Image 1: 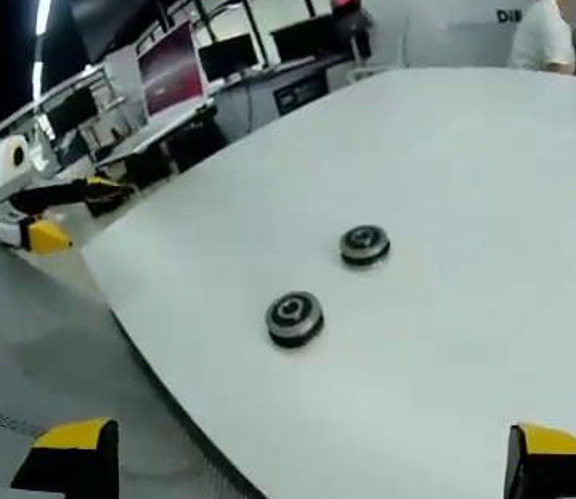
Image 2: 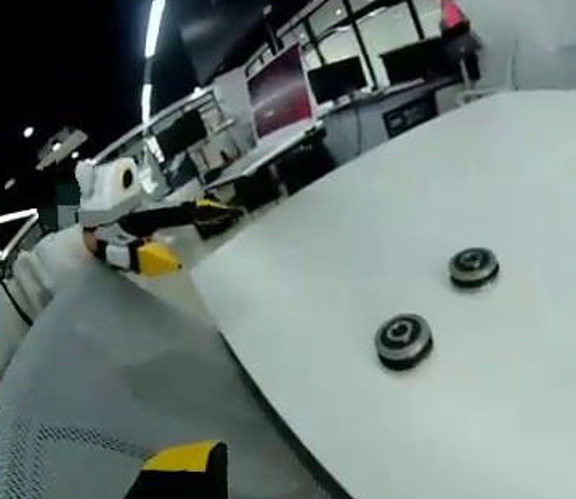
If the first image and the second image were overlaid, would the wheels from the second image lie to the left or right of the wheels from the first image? Right.
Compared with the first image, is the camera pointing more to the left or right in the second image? Left.
